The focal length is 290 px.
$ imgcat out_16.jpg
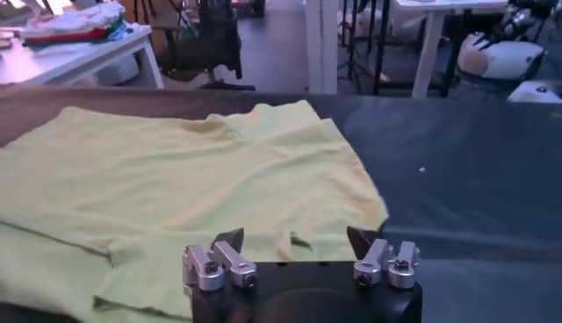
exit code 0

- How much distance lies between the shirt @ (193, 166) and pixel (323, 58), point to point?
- 87.0 centimetres.
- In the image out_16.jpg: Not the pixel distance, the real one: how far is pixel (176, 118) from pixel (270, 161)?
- 22.1 centimetres.
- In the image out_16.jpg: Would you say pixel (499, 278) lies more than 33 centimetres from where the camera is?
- No.
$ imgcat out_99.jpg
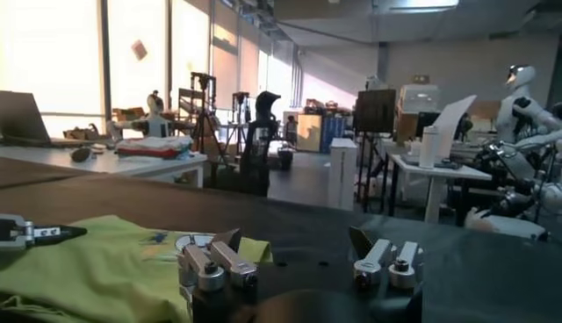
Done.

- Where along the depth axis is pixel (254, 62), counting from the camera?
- 774.6 centimetres.
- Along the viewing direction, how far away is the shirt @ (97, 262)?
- 34.0 centimetres.
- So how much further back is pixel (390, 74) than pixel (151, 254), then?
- 708.4 centimetres.
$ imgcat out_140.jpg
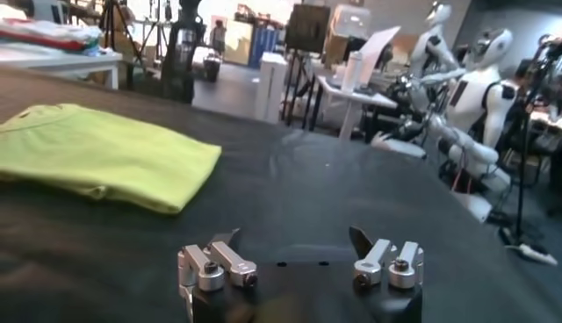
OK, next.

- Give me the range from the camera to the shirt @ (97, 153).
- 37.7 centimetres.
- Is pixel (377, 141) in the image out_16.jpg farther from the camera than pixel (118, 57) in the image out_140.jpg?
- No.
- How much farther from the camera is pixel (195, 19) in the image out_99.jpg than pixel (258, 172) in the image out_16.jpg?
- 521.6 centimetres.
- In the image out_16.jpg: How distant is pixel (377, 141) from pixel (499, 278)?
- 22.0 centimetres.
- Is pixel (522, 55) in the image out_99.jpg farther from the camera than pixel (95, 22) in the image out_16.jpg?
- Yes.
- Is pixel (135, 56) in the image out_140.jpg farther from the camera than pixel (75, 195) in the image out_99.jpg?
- Yes.
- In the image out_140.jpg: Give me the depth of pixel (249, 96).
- 475.2 centimetres.
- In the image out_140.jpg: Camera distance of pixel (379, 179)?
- 55.7 centimetres.
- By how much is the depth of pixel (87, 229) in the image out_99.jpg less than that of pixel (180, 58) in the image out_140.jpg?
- 157.9 centimetres.
